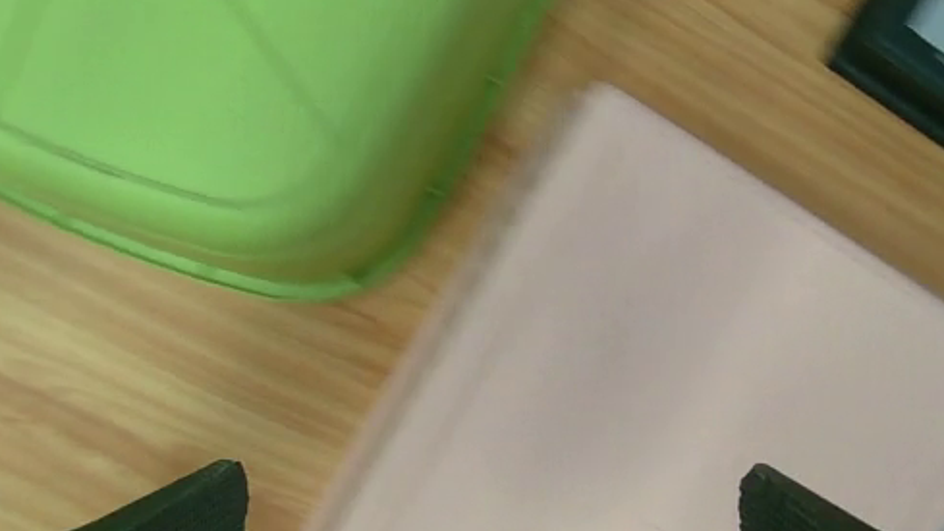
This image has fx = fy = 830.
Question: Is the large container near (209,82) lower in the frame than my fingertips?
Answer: No.

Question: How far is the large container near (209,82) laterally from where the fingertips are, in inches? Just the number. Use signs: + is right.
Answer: -3.7

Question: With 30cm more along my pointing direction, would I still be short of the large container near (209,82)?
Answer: No.

